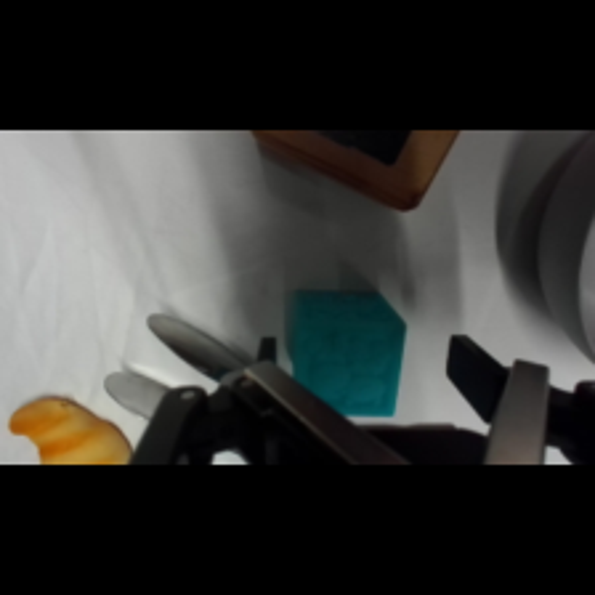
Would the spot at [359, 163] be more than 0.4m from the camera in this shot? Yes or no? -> No.
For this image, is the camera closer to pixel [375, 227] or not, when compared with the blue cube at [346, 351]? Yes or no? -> No.
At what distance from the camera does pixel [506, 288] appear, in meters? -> 0.206m.
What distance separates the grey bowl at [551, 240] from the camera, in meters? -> 0.162m.
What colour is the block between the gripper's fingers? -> The block is teal.
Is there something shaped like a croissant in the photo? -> Yes, there is a croissant-shaped item near the lower left.
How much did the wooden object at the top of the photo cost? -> Can't tell from the photo.
